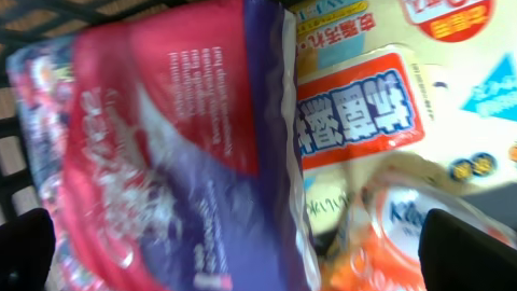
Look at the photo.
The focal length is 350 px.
From the camera's view, is the claim 'the packet at pixel column 156, row 95 is not left of the yellow wipes pack' mistaken? Answer in JSON.
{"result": "yes"}
In a left-right mirrored copy of the photo, which side of the yellow wipes pack is the packet at pixel column 156, row 95 on, right or left? Answer in JSON.
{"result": "right"}
